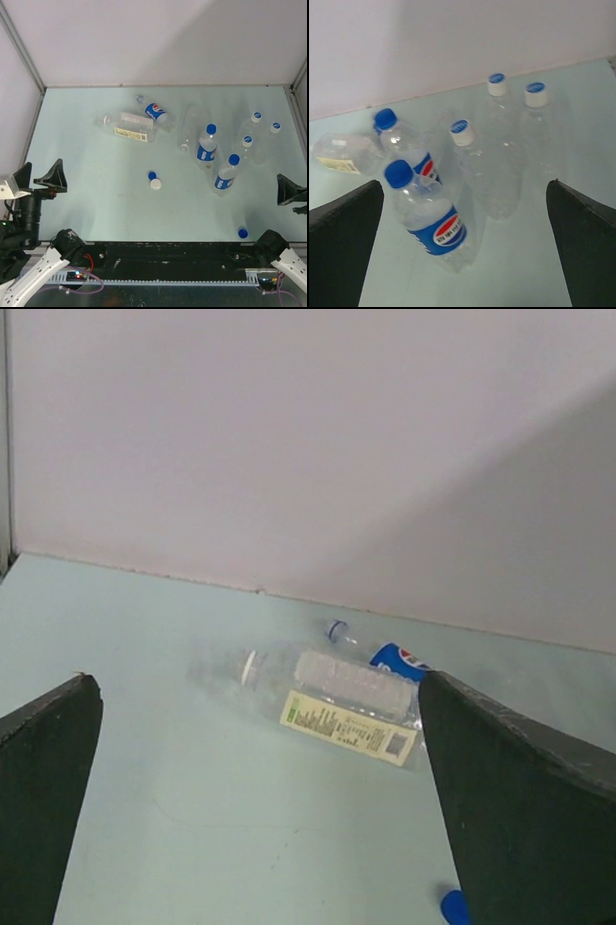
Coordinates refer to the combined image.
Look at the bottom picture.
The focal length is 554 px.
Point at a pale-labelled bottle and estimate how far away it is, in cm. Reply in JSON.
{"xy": [334, 706], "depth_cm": 56.8}
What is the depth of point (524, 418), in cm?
72.1
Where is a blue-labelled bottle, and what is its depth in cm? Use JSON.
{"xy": [394, 654], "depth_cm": 68.5}
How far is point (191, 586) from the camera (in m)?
0.807
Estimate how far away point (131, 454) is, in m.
0.725
